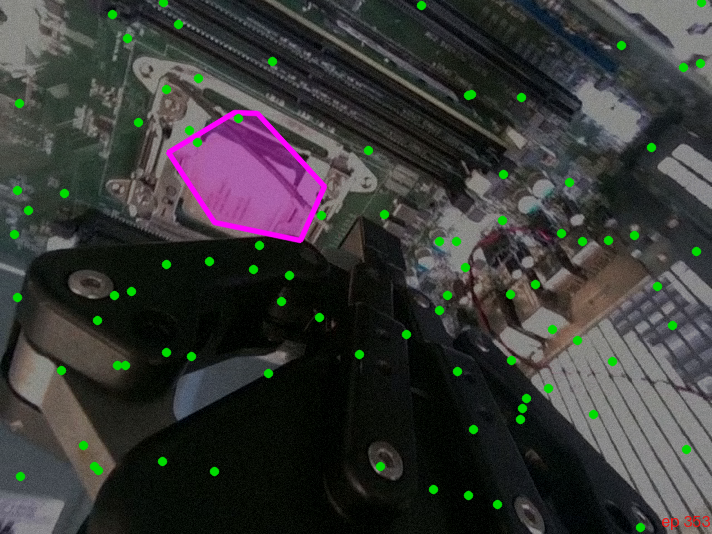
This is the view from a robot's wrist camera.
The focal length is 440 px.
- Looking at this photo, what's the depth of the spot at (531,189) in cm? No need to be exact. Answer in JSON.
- {"value_cm": 19}
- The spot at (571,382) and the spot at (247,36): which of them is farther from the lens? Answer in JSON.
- {"value": "spot at (571,382)"}
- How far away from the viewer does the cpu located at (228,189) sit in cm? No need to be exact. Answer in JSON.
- {"value_cm": 18}
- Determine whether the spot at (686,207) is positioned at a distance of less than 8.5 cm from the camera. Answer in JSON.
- {"value": false}
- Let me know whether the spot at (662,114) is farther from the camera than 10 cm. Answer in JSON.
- {"value": true}
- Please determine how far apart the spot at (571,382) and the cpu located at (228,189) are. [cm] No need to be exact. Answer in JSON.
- {"value_cm": 17}
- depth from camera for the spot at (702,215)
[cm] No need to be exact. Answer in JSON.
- {"value_cm": 15}
